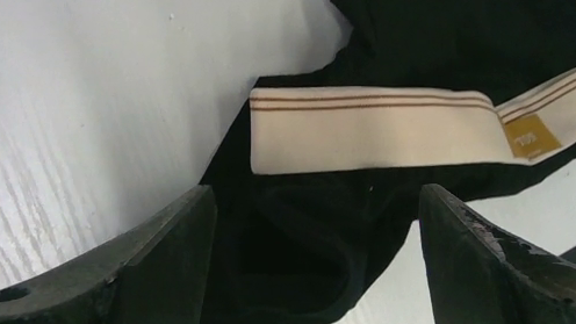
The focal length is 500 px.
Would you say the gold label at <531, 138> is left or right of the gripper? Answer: Right.
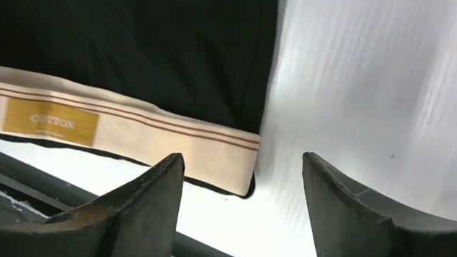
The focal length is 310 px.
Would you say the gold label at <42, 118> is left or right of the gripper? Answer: Left.
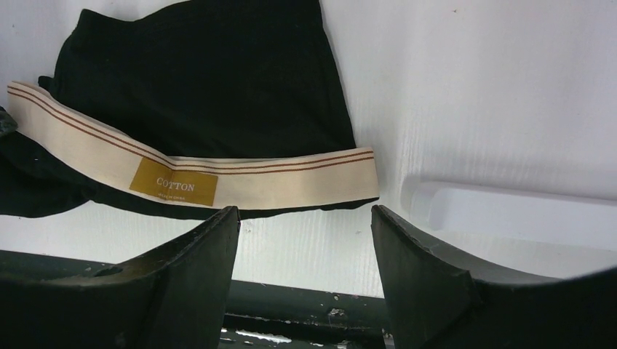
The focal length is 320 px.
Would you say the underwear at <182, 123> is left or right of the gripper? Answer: Left.
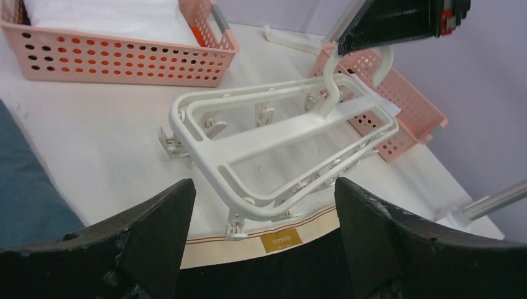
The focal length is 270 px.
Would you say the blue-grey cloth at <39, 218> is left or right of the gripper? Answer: Left.
